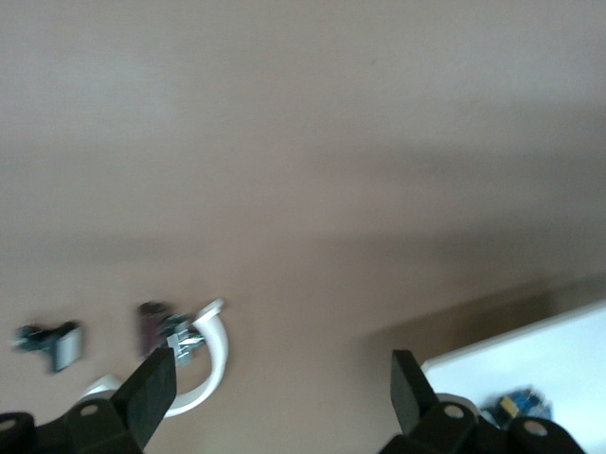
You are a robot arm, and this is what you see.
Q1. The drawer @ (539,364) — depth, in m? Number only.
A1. 0.384

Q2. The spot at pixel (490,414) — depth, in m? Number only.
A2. 0.389

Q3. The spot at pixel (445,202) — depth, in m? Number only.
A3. 0.410

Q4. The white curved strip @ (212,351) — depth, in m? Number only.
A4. 0.443

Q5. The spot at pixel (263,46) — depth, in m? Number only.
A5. 0.351

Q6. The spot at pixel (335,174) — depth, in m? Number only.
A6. 0.392

